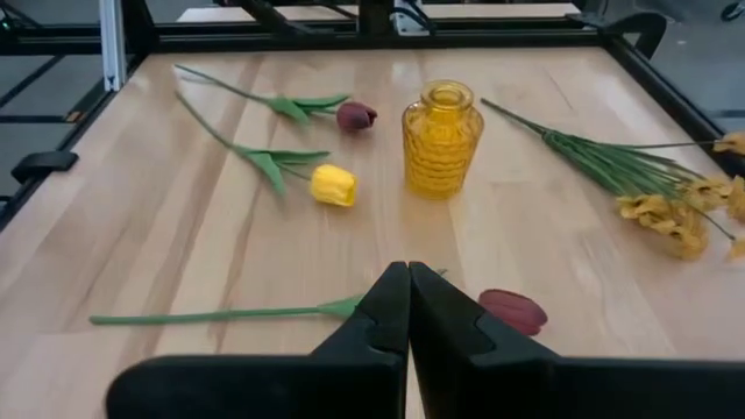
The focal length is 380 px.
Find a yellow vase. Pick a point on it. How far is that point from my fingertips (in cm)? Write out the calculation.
Where the fingertips would meet: pixel (411, 275), depth ≈ 10.9 cm
Yellow vase: pixel (444, 121), depth ≈ 31.6 cm
Forward = object depth - fingertip depth = 31.6 - 10.9 = 20.7 cm
Right of the fingertips ≈ 4.8 cm
Down from the fingertips ≈ -9.4 cm
Distance = sqrt(forward^2 + right^2 + down^2) = sqrt(20.7^2 + 4.8^2 + (-9.4)^2) = 23.2 cm
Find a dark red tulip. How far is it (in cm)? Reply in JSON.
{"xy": [510, 306], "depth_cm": 26.3}
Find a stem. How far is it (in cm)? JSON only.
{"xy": [226, 314], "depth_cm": 28.9}
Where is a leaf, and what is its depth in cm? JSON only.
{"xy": [281, 104], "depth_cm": 46.7}
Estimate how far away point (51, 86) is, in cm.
211.5
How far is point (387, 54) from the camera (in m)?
0.58
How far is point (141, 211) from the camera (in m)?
0.36
